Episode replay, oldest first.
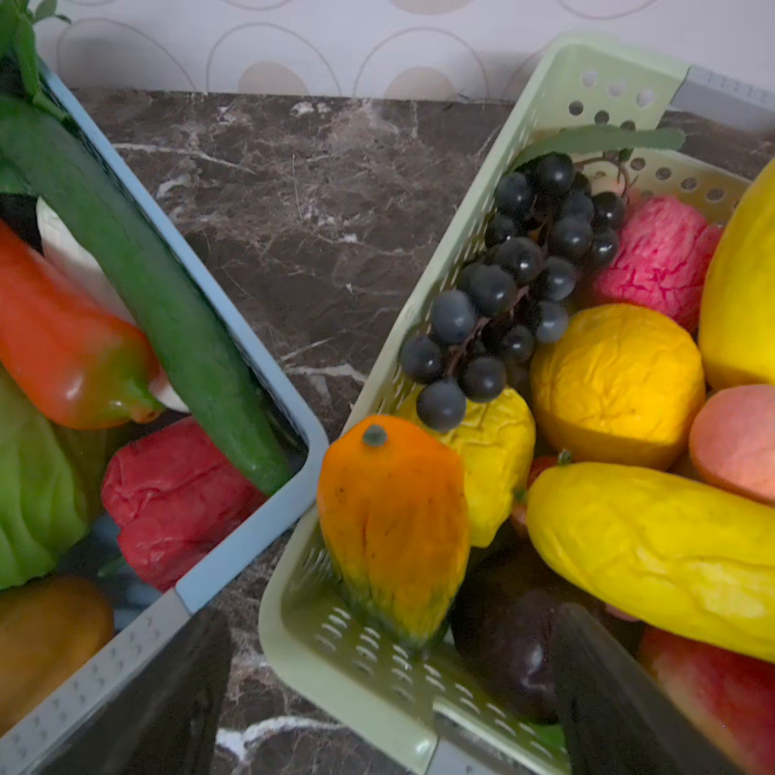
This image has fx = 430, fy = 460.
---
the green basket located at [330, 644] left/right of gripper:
left
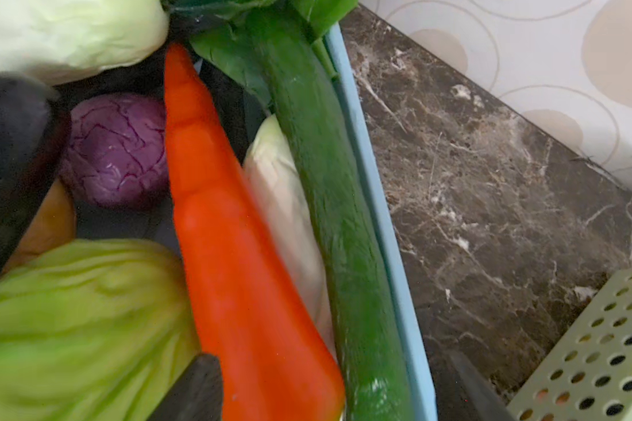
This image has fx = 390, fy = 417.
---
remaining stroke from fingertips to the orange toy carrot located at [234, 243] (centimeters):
5.1
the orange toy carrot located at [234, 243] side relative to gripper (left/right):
left
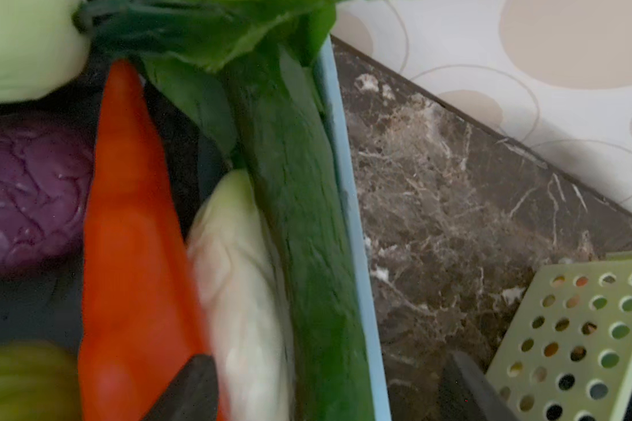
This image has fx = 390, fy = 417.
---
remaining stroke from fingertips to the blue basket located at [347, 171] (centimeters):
5.6
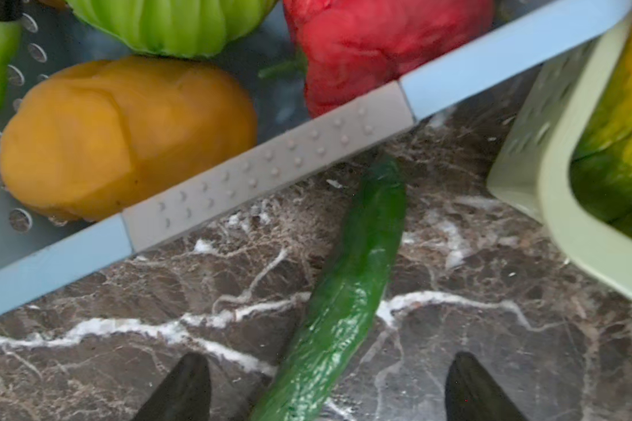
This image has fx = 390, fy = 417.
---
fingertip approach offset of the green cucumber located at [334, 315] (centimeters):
5.1
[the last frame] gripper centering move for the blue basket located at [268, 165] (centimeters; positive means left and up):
1.4, 4.2
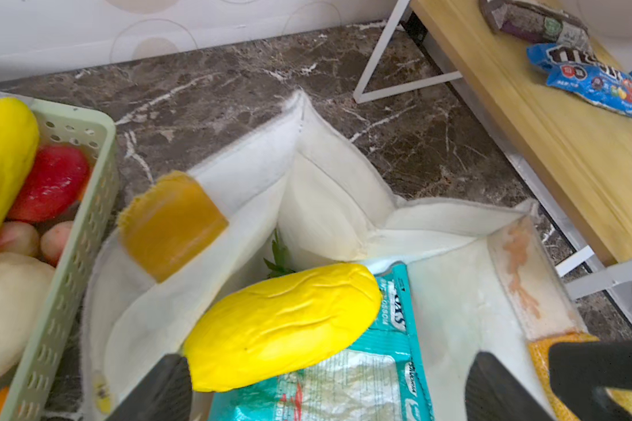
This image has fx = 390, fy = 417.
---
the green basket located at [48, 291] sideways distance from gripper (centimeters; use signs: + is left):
17.1
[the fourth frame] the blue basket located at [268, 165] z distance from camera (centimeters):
9.7
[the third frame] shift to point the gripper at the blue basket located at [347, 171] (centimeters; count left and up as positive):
-0.9, 2.4
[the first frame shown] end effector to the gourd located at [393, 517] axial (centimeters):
2.7
